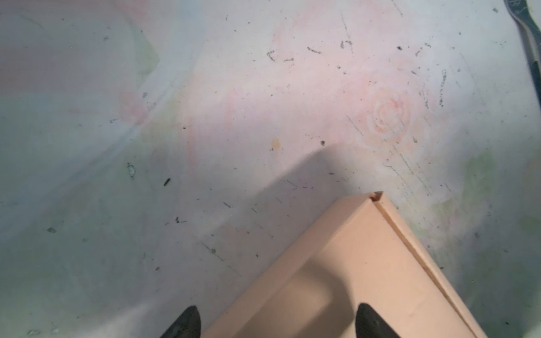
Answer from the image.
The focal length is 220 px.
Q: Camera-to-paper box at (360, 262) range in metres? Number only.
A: 0.098
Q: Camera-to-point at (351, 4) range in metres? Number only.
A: 0.169
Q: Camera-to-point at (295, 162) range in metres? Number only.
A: 0.145
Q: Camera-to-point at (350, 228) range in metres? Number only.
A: 0.100
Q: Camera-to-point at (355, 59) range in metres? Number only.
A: 0.164
